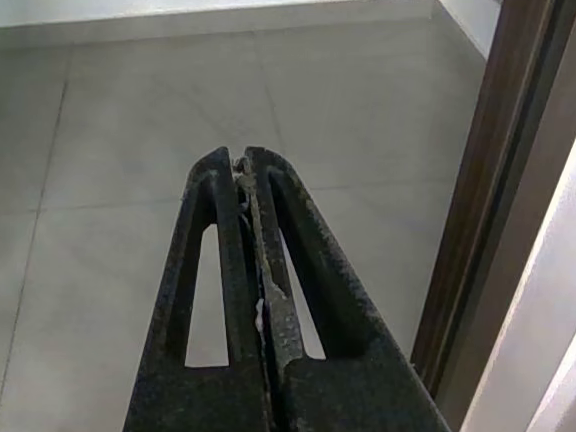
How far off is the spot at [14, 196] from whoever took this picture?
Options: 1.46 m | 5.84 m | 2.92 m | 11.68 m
1.46 m
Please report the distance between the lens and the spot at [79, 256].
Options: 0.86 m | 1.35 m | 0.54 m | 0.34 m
1.35 m
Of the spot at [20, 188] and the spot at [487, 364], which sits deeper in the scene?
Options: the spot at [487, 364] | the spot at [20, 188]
the spot at [20, 188]
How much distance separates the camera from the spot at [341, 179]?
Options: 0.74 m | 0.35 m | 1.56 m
1.56 m
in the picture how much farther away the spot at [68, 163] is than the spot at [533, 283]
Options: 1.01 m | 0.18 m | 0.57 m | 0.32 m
1.01 m
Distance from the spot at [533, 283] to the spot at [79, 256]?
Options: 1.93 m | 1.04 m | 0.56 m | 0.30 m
1.04 m
